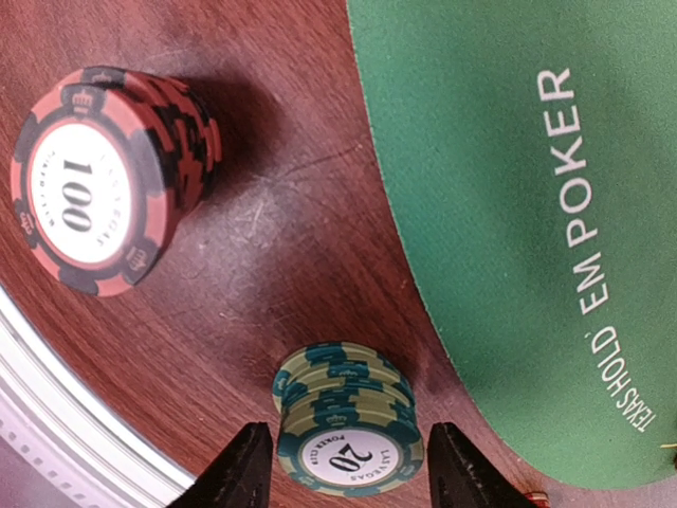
- the spot at pixel (x=264, y=21) camera depth: 7.0 cm
- the spot at pixel (x=148, y=484) farther than the spot at pixel (x=305, y=108) by: 5.4 cm
- the spot at pixel (x=325, y=336) distance to camera: 9.8 cm
- sensor-to-spot at pixel (x=285, y=41) distance: 7.2 cm
- the spot at pixel (x=452, y=68) depth from viewpoint: 7.1 cm
- the spot at pixel (x=490, y=198) distance from viewpoint: 8.1 cm
- distance the spot at pixel (x=148, y=484) to the spot at pixel (x=285, y=41): 19.1 cm
- the spot at pixel (x=452, y=68) / the spot at pixel (x=325, y=336) distance: 7.6 cm
